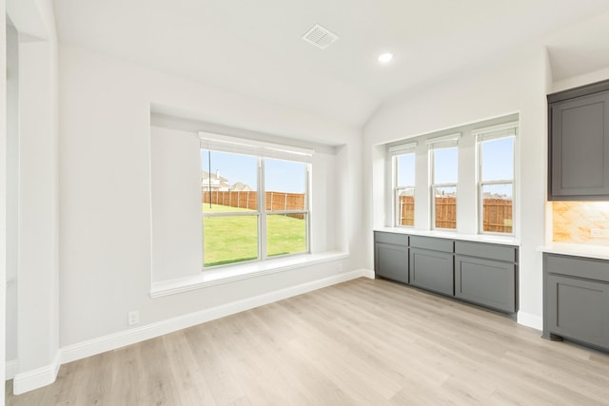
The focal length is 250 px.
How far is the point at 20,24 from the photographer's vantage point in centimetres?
175

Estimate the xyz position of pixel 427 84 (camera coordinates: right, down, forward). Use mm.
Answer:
(1715, -1655, 3545)

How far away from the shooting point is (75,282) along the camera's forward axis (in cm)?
225

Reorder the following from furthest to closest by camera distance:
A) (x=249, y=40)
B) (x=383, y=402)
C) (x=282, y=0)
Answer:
1. (x=249, y=40)
2. (x=282, y=0)
3. (x=383, y=402)

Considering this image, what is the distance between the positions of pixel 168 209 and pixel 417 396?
3.01 meters

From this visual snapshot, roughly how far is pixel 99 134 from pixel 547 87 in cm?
453

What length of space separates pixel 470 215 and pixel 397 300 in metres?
1.62

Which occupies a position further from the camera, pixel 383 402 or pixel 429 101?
pixel 429 101

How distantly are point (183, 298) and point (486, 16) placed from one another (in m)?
4.07

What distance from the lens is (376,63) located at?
3078mm

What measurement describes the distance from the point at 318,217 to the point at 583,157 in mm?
3294

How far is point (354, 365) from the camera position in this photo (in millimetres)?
2141

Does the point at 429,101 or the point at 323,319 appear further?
the point at 429,101

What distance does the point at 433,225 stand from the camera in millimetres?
4156

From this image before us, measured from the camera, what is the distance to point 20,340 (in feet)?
6.10

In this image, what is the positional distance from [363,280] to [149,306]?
10.4 feet

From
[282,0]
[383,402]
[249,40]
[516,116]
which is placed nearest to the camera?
[383,402]

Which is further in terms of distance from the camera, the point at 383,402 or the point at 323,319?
the point at 323,319

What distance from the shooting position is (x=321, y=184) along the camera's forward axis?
4.53 meters

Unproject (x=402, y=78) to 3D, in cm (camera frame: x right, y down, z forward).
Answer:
(133, -168, 343)

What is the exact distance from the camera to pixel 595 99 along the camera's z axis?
2.43m

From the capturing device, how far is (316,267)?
401 cm

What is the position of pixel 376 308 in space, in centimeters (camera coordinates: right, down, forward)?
(92, 136, 328)
